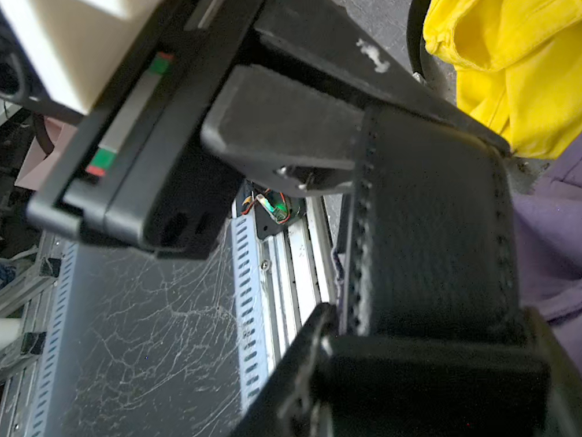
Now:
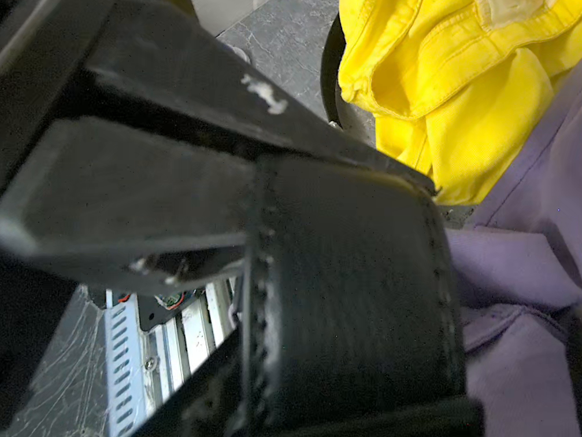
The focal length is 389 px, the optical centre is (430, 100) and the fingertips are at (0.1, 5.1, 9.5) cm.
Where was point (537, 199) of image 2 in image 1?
out of view
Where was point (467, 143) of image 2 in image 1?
[546, 97]
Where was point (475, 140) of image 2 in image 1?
[554, 95]
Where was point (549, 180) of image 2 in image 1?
out of view
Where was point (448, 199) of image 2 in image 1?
[524, 151]
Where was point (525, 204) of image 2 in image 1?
out of view
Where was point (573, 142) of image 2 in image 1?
out of view
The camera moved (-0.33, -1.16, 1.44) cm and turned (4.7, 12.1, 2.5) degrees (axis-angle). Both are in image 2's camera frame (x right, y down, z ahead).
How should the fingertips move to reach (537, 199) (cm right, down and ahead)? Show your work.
Same point in image 1: out of view, so can't triangulate
Estimated depth: about 33.3 cm
Right of the camera: about 9.2 cm
Down from the camera: about 7.9 cm
From the fingertips = (right, down, depth) - fingertips = (9.2, 7.9, 33.3) - (0.1, 5.1, 9.5) = (9.1, 2.8, 23.8) cm
Between the fingers? no
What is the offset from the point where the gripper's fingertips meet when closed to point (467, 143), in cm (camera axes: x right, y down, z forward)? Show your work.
Same point in image 1: (546, 97)
Lens distortion: small, but non-square pixels can throw off triangulation
Estimated depth: about 34.7 cm
Right of the camera: about 3.3 cm
Down from the camera: about 3.5 cm
From the fingertips = (right, down, depth) - fingertips = (3.3, 3.5, 34.7) - (0.1, 5.1, 9.5) = (3.2, -1.6, 25.2) cm
Between the fingers? no
